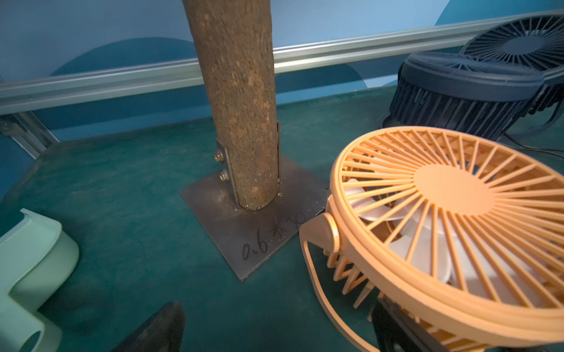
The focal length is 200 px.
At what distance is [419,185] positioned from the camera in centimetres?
11.8

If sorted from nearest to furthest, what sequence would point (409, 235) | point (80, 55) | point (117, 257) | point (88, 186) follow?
point (409, 235) → point (117, 257) → point (88, 186) → point (80, 55)

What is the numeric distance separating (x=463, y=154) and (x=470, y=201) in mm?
43

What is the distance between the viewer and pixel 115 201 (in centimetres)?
25.5

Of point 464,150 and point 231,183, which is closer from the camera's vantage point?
point 464,150

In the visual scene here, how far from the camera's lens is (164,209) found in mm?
242

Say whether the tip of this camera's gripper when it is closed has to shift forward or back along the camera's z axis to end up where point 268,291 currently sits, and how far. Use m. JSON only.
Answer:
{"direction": "forward", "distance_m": 0.080}

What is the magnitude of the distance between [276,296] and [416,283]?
0.400ft

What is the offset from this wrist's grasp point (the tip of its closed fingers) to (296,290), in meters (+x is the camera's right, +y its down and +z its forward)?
(0.016, 0.035, 0.079)

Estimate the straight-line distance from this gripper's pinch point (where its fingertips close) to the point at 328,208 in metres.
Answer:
0.054

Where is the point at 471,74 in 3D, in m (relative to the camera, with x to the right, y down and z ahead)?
(0.185, -0.102, 0.189)

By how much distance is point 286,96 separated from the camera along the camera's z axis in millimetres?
405

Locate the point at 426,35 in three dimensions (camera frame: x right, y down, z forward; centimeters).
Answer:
(27.7, -26.8, 37.1)

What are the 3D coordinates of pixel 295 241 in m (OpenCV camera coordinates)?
(0.017, 0.053, 0.204)

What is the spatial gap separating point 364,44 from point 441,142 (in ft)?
1.016

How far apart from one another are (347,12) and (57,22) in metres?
0.451

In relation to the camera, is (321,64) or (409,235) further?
(321,64)

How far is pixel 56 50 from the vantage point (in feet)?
0.976

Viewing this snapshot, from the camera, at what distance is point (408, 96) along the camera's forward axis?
0.780 feet

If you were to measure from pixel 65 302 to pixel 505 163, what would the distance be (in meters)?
0.356

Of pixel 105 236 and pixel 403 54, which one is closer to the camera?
pixel 105 236

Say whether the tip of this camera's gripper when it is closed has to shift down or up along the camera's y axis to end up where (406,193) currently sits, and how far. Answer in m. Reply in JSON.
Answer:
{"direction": "up", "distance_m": 0.047}

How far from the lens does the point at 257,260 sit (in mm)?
192

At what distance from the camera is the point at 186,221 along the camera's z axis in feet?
0.752

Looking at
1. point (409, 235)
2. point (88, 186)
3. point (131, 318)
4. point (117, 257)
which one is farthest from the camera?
point (88, 186)

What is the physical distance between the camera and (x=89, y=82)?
0.289 meters

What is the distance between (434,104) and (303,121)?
0.607 ft
